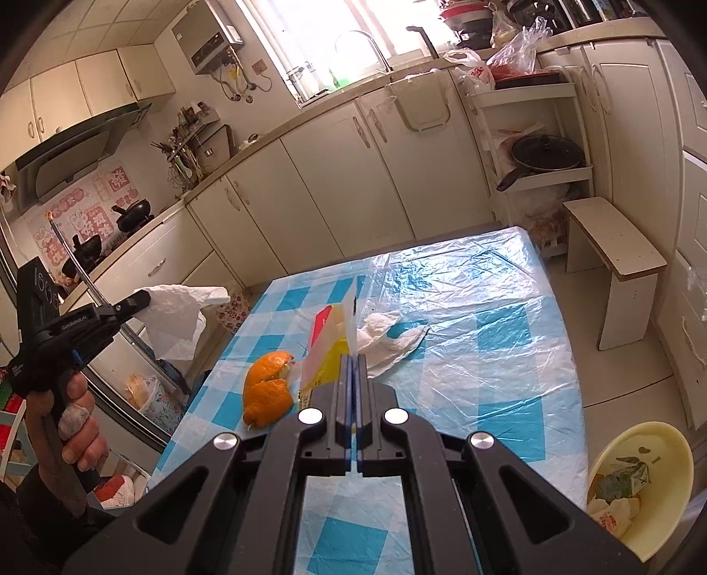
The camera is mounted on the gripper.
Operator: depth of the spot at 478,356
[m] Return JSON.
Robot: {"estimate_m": 0.23}
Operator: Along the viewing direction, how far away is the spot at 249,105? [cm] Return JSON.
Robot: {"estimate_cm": 132}
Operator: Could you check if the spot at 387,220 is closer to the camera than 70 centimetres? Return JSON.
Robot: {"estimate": false}
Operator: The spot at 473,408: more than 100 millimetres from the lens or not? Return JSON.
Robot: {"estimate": true}
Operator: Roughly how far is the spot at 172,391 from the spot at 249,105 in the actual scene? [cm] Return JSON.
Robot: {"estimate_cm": 167}
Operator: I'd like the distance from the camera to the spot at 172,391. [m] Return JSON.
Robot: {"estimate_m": 0.91}
